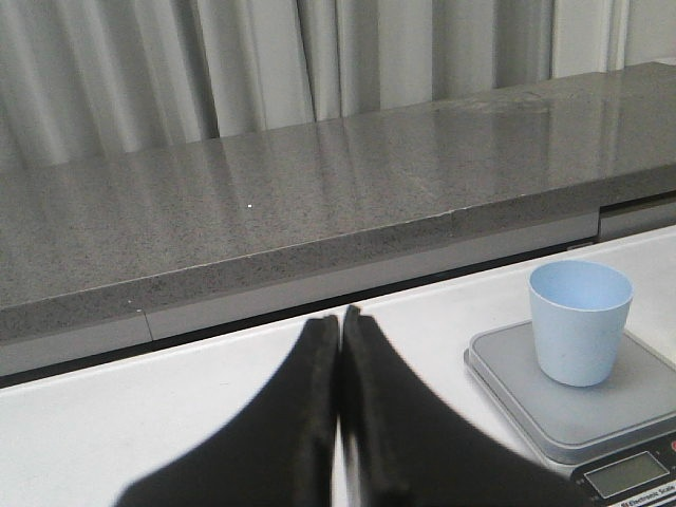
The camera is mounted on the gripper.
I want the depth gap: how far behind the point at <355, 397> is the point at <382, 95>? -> 114.1 cm.
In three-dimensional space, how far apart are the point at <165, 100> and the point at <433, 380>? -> 86.2 cm.
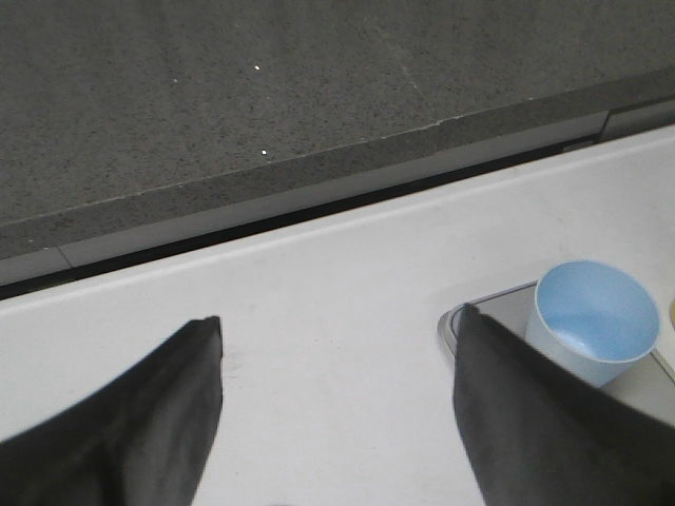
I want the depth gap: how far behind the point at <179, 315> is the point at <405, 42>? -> 10.3 cm.
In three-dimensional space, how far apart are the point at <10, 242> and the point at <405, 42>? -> 44.0 cm.
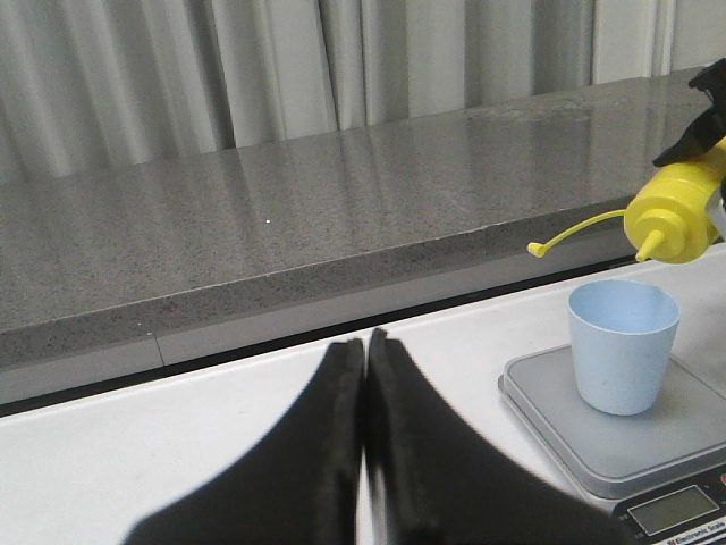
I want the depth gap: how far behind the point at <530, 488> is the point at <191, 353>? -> 53.7 cm.
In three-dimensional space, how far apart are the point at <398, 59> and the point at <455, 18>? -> 14.0 cm.
